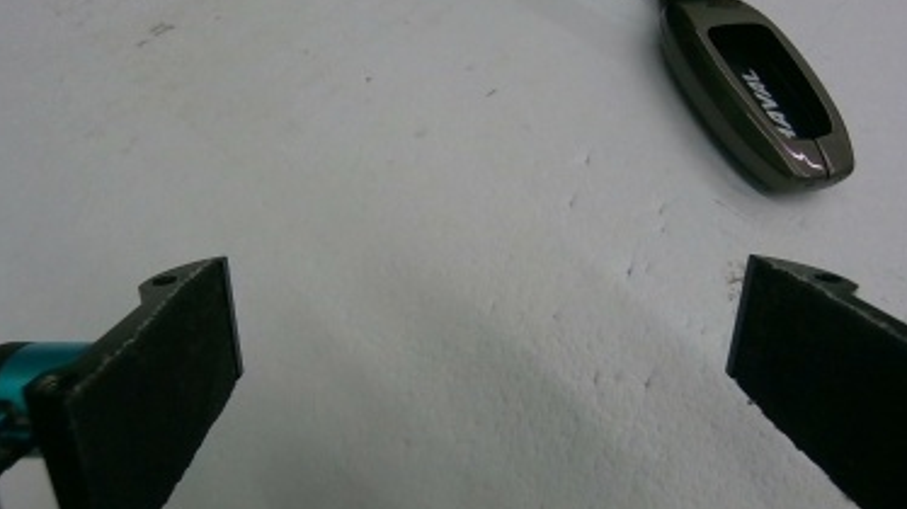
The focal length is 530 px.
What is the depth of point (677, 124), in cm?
18.4
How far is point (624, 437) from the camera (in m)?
0.129
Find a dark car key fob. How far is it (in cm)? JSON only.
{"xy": [753, 90], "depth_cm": 18.3}
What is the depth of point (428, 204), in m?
0.162
